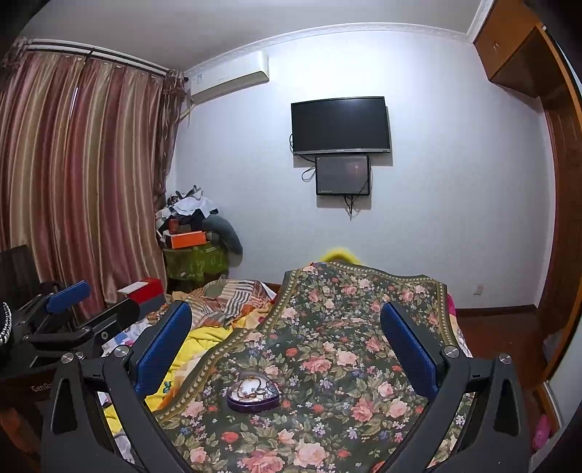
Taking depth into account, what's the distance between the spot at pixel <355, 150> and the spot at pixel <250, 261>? Straight-line distance, the spot at pixel <355, 150> to the spot at pixel <250, 261>: 1.3 m.
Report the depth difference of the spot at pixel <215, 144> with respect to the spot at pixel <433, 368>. Subtracting the depth of the spot at pixel <433, 368> from that of the spot at pixel <215, 144> gives 1.9 m.
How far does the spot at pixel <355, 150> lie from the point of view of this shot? In this image, the depth of the spot at pixel <355, 150> is roughly 1.5 m.
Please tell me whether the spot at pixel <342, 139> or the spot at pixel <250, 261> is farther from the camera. Checking the spot at pixel <342, 139> against the spot at pixel <250, 261>, the farther from the camera turns out to be the spot at pixel <250, 261>.
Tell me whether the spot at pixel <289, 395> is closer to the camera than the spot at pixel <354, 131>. Yes
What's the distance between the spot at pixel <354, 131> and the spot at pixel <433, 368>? Measured in 3D, the distance from the spot at pixel <354, 131> to the spot at pixel <433, 368> is 1.7 m.
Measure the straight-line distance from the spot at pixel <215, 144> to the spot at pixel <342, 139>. distance from the spot at pixel <215, 144> to the spot at pixel <342, 139> is roughly 1.2 m
